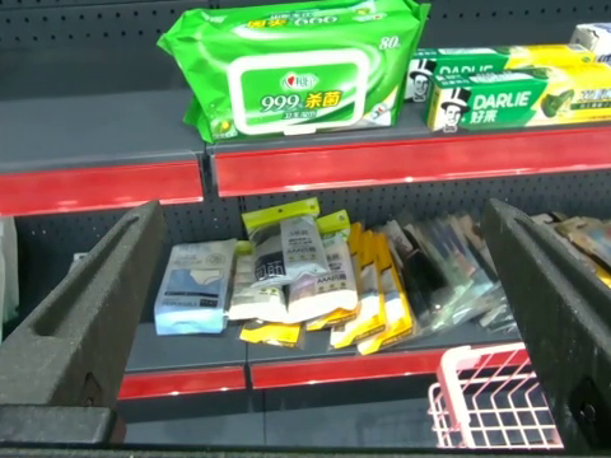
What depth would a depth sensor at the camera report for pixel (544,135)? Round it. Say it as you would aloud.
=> Thirty-nine centimetres.
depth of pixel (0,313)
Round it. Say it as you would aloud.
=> Sixty-four centimetres.
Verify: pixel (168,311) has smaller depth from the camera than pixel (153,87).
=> No.
